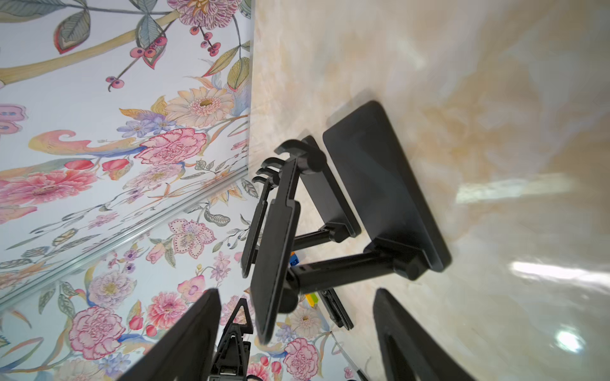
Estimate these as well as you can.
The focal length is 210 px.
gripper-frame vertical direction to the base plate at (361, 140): up
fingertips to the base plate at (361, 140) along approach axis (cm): 8
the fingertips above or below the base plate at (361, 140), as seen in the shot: below
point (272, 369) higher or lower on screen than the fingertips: lower
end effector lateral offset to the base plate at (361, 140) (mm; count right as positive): +41
